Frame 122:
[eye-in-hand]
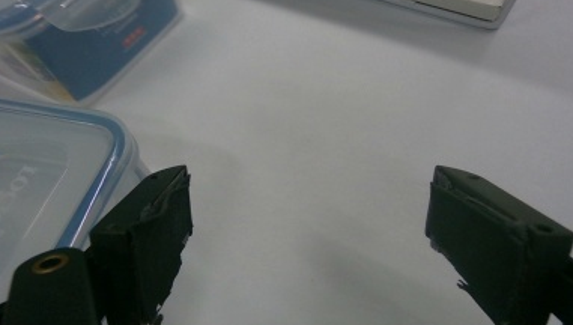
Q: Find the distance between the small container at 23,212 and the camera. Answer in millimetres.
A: 109
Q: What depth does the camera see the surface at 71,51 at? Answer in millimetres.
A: 187
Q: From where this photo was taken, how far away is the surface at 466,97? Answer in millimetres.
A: 188
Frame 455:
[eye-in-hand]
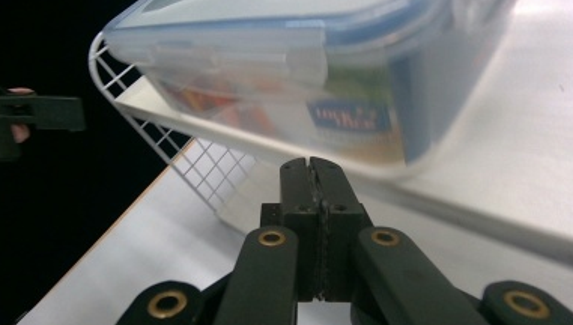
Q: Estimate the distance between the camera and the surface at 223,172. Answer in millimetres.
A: 479
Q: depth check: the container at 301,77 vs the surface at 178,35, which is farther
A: surface at 178,35
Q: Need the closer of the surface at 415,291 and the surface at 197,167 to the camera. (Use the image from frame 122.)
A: surface at 415,291
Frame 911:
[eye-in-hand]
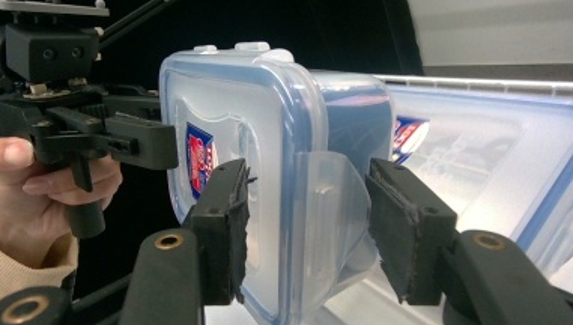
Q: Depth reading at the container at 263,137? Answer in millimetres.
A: 91
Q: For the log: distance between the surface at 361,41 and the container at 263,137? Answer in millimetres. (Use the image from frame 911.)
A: 1374
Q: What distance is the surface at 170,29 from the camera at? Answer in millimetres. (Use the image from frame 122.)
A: 241
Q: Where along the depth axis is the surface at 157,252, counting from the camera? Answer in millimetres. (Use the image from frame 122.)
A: 73
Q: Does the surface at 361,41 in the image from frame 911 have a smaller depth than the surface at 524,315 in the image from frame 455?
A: No.
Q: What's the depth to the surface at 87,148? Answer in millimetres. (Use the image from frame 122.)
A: 123
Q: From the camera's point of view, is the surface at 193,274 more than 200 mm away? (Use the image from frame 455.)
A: Yes.
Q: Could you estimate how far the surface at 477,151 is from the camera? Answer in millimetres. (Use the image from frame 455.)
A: 128
